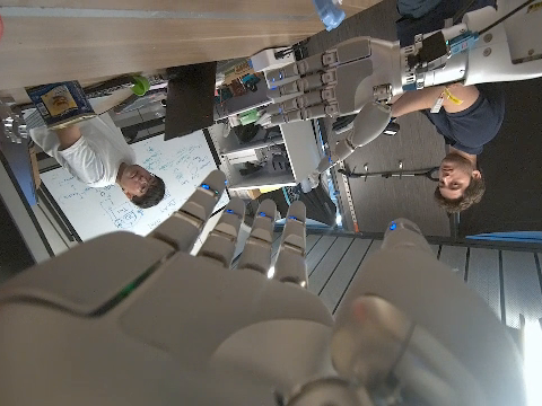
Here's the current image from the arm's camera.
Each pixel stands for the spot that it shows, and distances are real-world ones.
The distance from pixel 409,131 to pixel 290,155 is 0.76 m.
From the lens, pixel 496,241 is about 1.46 m away.
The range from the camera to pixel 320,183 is 1.89 m.
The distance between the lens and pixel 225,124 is 2.00 m.
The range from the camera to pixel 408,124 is 1.46 m.
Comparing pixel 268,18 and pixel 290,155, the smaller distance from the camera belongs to pixel 268,18.
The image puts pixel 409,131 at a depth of 1.47 m.
